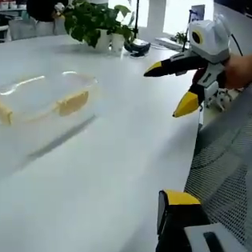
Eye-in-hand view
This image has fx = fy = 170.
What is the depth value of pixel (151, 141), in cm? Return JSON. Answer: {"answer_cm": 30.7}
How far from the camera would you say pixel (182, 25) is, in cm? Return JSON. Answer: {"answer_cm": 430.2}
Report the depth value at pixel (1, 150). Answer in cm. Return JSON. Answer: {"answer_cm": 19.5}
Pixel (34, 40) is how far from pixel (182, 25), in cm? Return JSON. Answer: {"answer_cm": 479.6}
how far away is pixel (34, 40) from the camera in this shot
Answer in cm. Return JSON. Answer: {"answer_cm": 94.5}
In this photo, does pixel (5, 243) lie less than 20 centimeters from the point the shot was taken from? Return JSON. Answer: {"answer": true}
